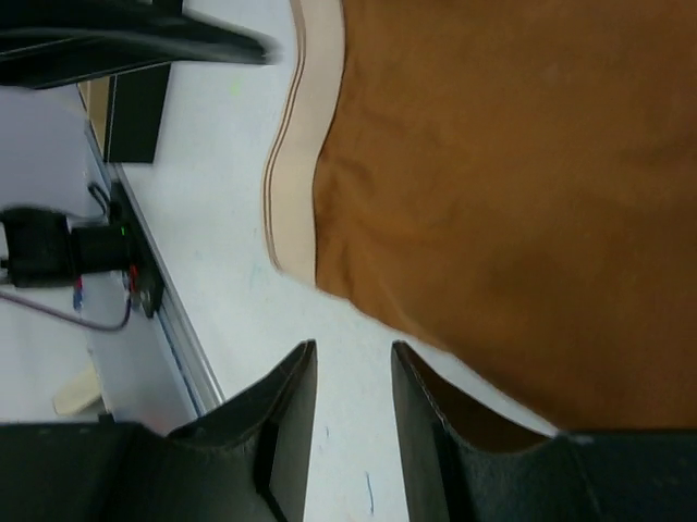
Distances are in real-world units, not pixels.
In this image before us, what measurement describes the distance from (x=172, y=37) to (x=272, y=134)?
7.28 inches

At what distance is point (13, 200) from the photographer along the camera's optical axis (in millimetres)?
723

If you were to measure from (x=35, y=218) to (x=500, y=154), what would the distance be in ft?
1.62

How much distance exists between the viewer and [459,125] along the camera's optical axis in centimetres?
16.3

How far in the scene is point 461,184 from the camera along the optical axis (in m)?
0.17

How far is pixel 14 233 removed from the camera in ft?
1.42

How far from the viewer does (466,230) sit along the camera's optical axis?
165 millimetres

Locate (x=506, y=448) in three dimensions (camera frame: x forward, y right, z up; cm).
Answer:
(6.4, 2.2, -2.7)

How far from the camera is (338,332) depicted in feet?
0.81

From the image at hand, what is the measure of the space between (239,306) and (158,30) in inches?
10.79

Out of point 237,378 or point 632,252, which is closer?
point 632,252

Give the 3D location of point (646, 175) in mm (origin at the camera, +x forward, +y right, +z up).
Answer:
(117, 80, 25)

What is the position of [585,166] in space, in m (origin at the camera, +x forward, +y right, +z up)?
(0.128, 0.069, 0.031)

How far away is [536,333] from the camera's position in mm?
147

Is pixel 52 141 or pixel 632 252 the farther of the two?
pixel 52 141

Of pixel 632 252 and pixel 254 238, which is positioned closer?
pixel 632 252

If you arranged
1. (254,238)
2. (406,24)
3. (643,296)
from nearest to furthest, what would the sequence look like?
1. (643,296)
2. (406,24)
3. (254,238)

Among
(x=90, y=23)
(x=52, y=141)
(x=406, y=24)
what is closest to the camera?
(x=90, y=23)

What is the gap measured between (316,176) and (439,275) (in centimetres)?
9.7

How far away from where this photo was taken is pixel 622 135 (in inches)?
4.71

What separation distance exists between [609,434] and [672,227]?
10.5 cm

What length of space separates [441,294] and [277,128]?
0.16 m

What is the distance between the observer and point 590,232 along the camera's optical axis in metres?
0.13
